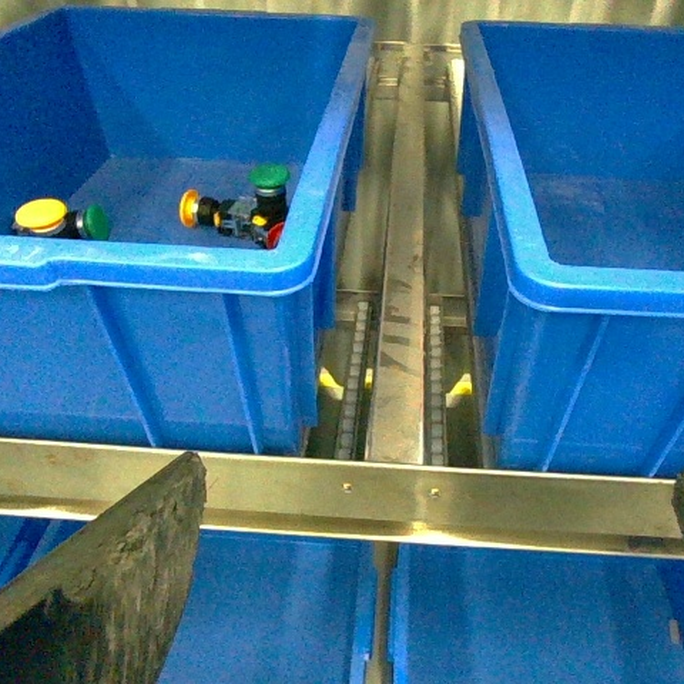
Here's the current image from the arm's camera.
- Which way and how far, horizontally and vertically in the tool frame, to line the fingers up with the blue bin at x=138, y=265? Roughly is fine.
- The gripper should go 5 in left and 1 in down.
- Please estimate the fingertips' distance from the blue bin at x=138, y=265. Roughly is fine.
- 8 in away.
